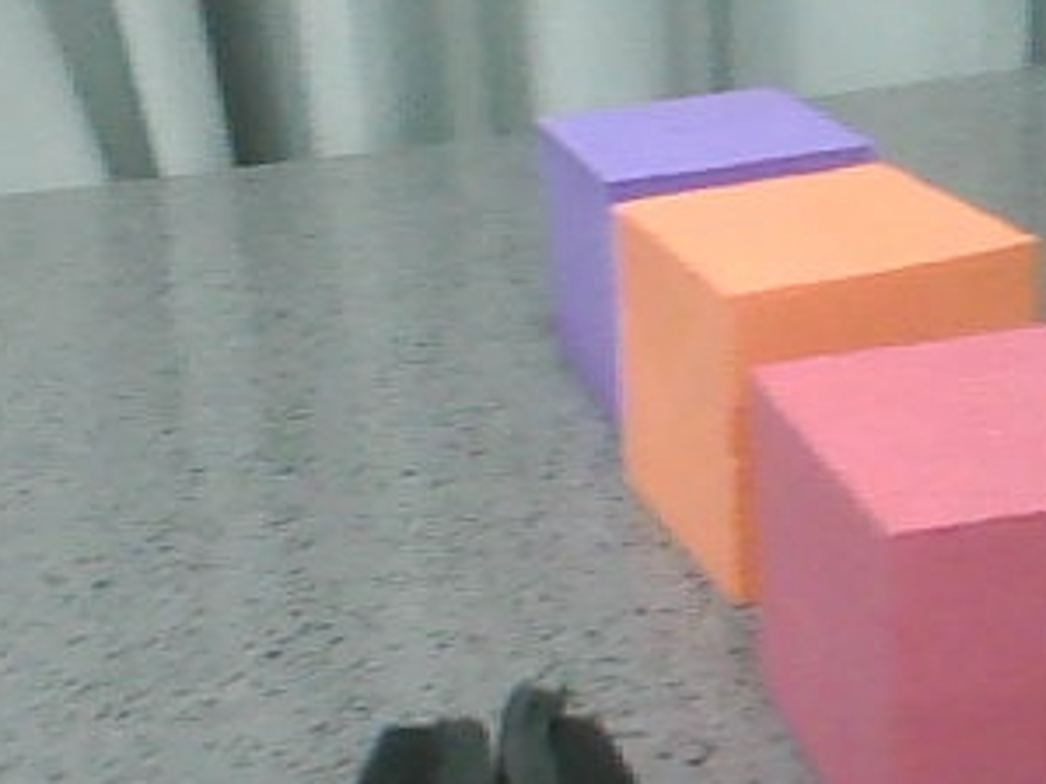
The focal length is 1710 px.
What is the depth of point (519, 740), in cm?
11.4
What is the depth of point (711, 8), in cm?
65.7
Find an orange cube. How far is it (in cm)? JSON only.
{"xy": [827, 260], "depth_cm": 30.1}
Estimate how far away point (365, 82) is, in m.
0.623
